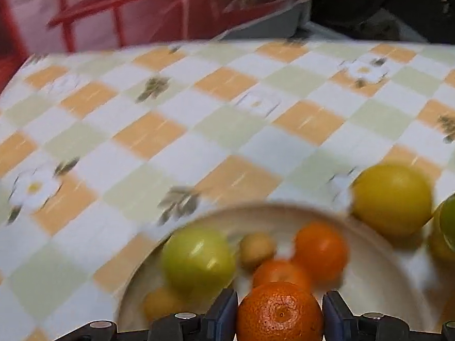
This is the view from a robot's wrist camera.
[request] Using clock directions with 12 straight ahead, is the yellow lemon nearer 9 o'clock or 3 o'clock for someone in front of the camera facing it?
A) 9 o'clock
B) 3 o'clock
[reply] A
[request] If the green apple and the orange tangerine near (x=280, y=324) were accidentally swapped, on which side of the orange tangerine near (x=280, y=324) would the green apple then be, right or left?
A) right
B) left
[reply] A
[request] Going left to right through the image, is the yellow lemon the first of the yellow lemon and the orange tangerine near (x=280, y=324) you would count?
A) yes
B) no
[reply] B
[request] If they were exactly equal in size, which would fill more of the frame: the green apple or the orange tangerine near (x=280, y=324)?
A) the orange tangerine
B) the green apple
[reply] A
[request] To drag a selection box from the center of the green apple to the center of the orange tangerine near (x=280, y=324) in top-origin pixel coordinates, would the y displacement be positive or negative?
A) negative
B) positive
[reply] B
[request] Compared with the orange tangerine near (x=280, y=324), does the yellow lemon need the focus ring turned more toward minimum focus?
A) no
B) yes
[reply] A
